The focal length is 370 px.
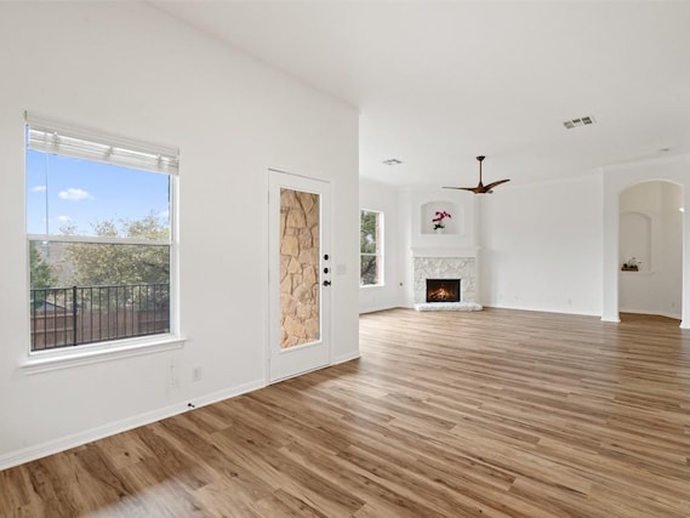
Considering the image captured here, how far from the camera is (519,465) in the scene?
223cm

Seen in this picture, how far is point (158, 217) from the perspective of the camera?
298 cm

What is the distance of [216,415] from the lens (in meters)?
2.96

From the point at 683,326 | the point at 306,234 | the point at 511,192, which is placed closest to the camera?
the point at 306,234

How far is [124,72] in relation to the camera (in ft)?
8.81

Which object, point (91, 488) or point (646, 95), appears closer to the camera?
point (91, 488)

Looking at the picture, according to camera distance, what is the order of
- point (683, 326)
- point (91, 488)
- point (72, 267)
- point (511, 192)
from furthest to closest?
point (511, 192) > point (683, 326) > point (72, 267) > point (91, 488)

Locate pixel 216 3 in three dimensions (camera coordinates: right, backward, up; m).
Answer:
(-0.97, -2.80, 1.93)

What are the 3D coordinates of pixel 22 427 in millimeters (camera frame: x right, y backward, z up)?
(-1967, -2285, -1029)

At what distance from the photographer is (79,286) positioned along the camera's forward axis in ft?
8.59

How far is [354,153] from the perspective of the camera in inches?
183

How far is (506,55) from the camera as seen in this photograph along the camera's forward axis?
11.1 feet

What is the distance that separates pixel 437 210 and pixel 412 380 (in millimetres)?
6901

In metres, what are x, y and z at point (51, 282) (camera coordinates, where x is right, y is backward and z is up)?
(-1.96, -2.50, -0.15)

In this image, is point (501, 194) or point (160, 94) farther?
point (501, 194)

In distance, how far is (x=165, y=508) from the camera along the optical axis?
1.87 meters

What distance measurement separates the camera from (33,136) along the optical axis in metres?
2.36

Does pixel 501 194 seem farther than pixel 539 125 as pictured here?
Yes

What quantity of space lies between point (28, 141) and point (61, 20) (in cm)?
83

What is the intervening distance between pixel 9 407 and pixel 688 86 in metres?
6.60

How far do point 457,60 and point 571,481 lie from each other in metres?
3.45

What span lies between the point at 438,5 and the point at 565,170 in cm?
625

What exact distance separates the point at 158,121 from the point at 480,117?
3.89 m
